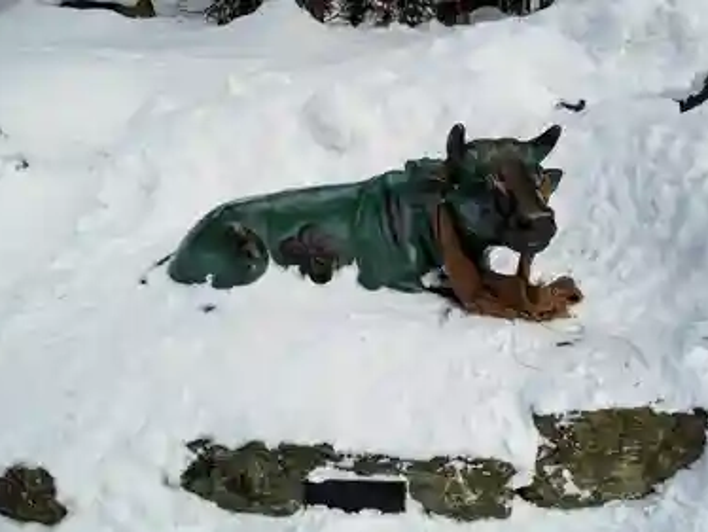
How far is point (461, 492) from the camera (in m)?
2.350
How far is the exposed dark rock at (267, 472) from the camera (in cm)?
238.3
